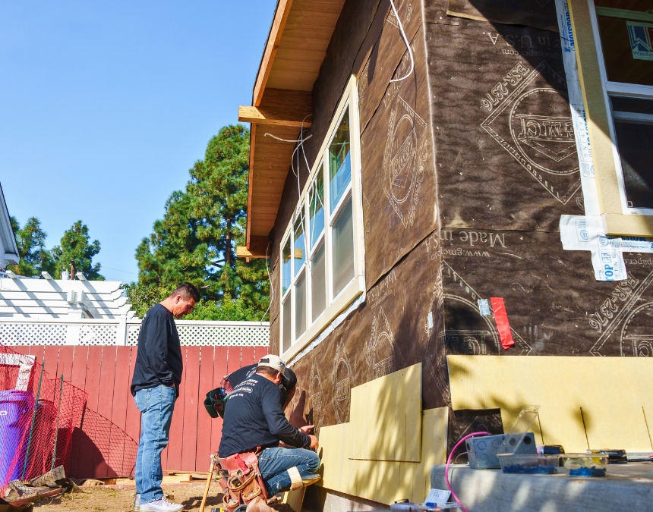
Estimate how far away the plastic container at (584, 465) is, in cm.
174.7
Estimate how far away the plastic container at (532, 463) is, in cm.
193.2
